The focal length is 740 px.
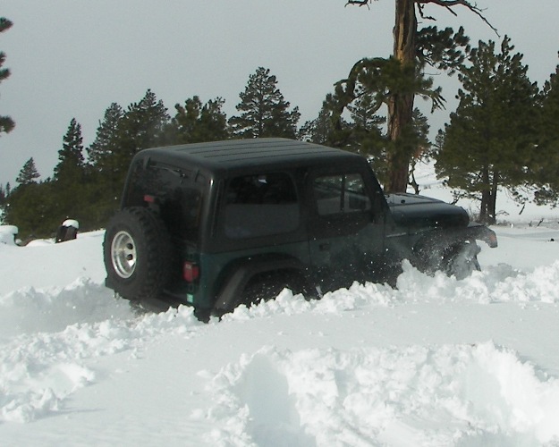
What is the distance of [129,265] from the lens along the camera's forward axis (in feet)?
21.5

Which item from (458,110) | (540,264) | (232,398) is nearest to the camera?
(232,398)

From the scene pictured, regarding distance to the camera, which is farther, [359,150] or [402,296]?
[359,150]

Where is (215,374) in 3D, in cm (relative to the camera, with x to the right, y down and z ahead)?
(-39, 92, 452)

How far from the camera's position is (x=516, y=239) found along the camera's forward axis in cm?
1230

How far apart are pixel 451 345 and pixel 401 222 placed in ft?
9.32

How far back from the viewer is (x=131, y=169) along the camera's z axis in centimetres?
712

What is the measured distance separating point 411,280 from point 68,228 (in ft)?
35.2

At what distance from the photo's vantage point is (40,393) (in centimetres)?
425

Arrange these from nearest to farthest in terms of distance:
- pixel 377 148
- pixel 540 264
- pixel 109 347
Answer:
pixel 109 347 → pixel 540 264 → pixel 377 148

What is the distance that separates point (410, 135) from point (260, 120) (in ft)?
63.4

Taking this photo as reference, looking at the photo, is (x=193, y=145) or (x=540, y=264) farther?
(x=540, y=264)

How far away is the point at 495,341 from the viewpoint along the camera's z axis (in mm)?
5047

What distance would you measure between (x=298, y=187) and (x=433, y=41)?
38.3ft

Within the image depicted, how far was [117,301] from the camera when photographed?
24.7ft

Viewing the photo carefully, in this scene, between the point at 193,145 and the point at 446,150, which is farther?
the point at 446,150

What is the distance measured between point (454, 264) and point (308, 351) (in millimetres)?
3750

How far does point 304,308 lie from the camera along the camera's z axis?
596 centimetres

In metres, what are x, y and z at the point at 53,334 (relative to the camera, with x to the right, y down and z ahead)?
(-1.71, 0.84, 5.62)

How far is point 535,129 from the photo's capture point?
2948 centimetres

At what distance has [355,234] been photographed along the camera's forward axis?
7.03 meters

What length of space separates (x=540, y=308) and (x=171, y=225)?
317 cm

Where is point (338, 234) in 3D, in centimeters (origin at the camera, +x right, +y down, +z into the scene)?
(55, 10, 691)
